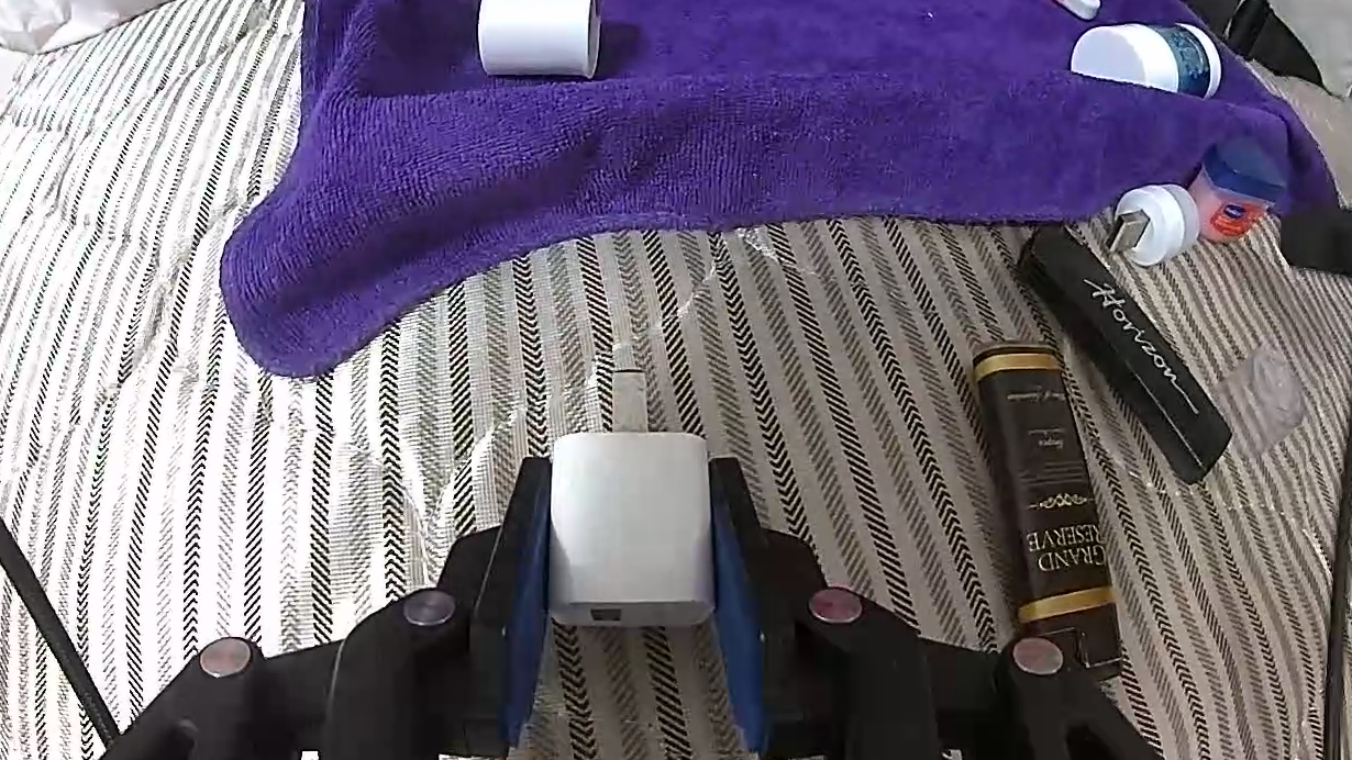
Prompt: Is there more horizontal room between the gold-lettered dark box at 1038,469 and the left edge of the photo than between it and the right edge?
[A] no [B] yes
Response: B

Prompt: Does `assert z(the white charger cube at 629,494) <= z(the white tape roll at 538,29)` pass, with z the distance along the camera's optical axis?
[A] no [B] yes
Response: B

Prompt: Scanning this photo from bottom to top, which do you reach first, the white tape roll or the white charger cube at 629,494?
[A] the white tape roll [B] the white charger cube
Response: B

